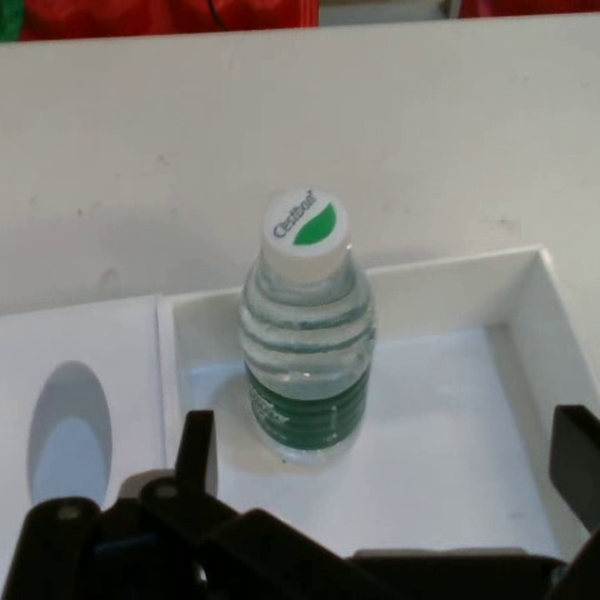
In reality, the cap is 3.0 cm wide.
